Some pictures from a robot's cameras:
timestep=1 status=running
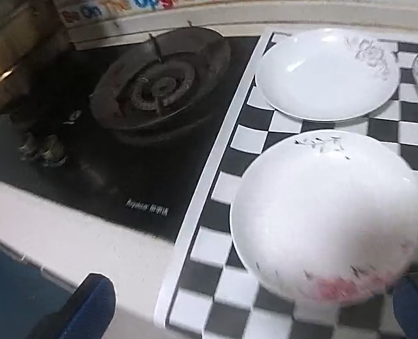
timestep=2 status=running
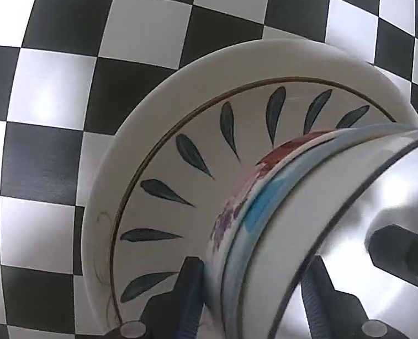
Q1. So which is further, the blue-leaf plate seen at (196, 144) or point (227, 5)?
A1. Point (227, 5)

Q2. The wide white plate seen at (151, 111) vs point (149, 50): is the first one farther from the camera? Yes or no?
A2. No

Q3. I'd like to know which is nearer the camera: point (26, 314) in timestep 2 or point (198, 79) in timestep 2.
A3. Point (198, 79) in timestep 2

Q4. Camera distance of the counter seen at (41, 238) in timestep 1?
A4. 0.379 metres

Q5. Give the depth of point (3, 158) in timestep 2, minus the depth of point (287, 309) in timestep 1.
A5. -0.104 metres

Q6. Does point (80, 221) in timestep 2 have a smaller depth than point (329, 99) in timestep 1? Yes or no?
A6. Yes

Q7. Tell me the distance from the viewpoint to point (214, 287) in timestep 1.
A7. 0.281 metres

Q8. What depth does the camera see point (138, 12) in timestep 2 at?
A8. 0.158 metres

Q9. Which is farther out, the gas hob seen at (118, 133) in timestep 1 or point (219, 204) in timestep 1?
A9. The gas hob seen at (118, 133) in timestep 1

